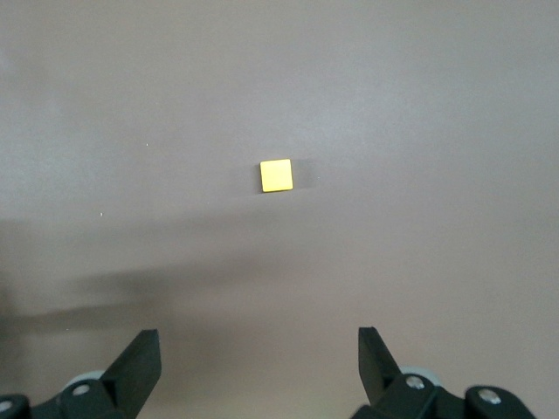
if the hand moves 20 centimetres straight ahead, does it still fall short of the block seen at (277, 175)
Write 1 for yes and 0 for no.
1
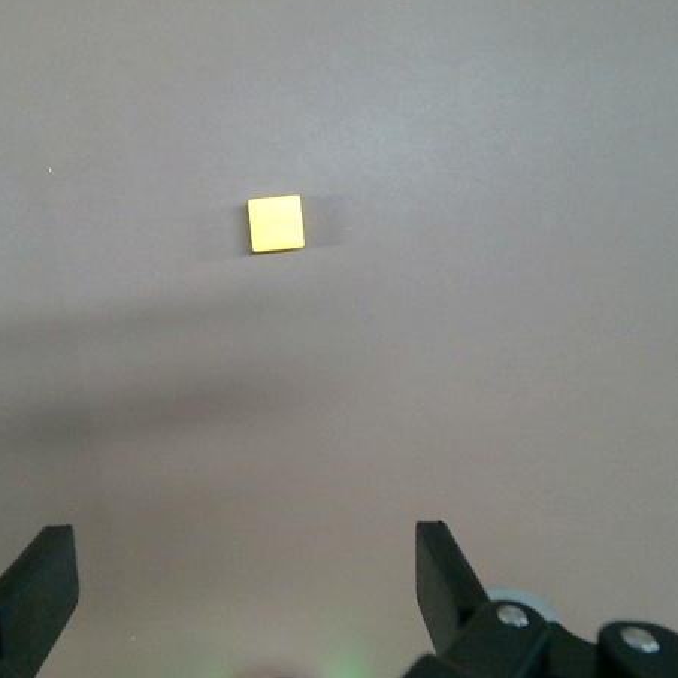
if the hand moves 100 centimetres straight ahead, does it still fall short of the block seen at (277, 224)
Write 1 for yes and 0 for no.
0
